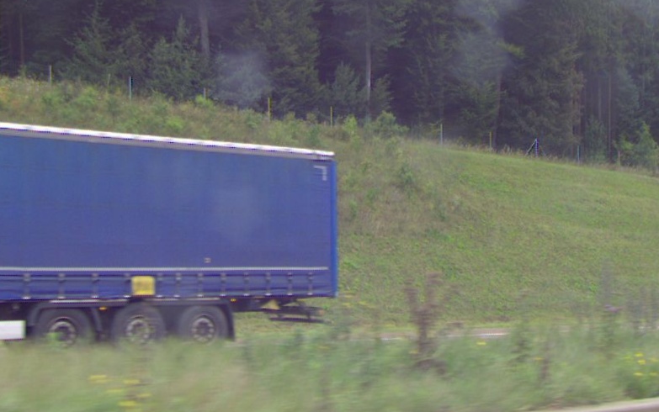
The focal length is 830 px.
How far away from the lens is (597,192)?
2346 inches

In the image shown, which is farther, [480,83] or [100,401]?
[480,83]

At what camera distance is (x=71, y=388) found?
3.08m

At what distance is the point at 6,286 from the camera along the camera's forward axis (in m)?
13.4

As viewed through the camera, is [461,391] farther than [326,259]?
No

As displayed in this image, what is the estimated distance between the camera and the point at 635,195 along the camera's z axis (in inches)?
2437

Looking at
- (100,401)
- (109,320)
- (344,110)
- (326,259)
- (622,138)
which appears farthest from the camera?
(622,138)

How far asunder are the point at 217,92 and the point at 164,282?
4497 centimetres

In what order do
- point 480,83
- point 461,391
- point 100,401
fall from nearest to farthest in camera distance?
point 100,401, point 461,391, point 480,83

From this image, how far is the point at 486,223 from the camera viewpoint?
4575 centimetres

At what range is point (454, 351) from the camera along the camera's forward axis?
5.05 metres

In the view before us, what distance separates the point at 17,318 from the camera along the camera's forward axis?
44.4 ft

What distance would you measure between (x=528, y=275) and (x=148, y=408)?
3807cm

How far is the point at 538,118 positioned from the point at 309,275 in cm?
5926

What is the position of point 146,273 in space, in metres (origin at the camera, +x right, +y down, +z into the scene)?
(-3.33, 1.19, 14.86)

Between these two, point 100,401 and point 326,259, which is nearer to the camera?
point 100,401

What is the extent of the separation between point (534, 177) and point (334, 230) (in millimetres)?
43287

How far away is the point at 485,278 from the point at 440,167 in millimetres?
17834

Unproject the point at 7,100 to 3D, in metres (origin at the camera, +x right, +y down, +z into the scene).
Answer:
(-16.72, -5.29, 42.11)

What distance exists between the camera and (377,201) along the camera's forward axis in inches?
711

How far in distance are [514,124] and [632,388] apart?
233 feet

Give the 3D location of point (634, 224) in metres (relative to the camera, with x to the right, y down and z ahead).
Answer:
(19.00, 1.17, 53.80)

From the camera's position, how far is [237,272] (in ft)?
52.3
